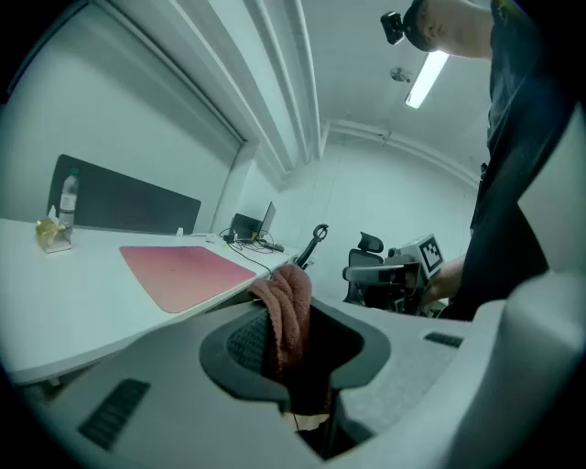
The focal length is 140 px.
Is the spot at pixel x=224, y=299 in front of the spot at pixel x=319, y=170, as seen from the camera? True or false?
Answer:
True
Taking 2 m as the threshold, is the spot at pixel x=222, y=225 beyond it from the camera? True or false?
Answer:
False
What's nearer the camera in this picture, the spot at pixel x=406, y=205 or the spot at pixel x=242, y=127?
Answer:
spot at pixel x=242, y=127
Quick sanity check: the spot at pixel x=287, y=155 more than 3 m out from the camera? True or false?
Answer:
False
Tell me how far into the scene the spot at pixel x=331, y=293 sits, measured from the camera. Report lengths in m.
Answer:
2.06
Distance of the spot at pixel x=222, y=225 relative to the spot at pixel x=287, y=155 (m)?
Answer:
1.32
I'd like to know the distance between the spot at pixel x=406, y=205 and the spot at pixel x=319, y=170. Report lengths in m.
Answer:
1.61
